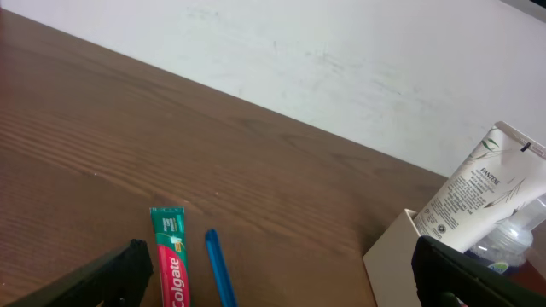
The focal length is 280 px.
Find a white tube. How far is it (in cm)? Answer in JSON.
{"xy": [497, 182], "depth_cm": 23.0}
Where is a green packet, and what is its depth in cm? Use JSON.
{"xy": [167, 217], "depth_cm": 27.1}
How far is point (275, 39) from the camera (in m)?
0.533
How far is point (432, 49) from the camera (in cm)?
53.0
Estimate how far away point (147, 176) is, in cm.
32.3
